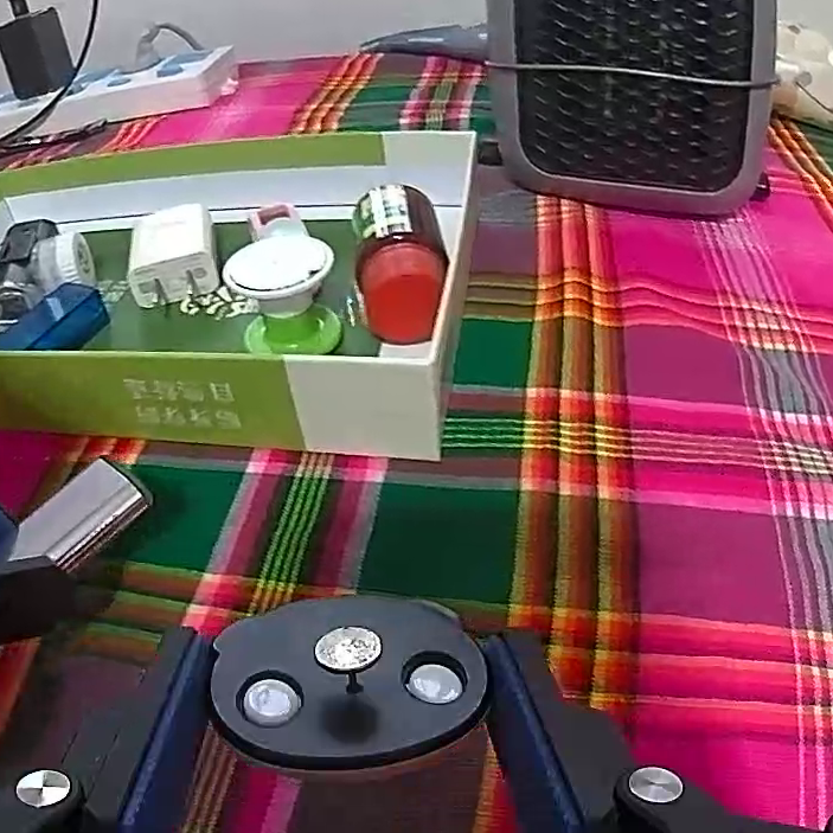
Which wording, closer to or farther from, turns 'the black round disc is ___ the lens than the white power strip' into an incorrect statement?

Farther from

Suppose the white power strip gets nudged to the right in the picture; would it end up more centred?

Yes

If someone said the black round disc is nearer the camera than the white power strip, would they be wrong or right?

Right

If this image were projected onto a thin screen and watched from in front of the screen, would the white power strip appear to the right or left of the black round disc?

Left

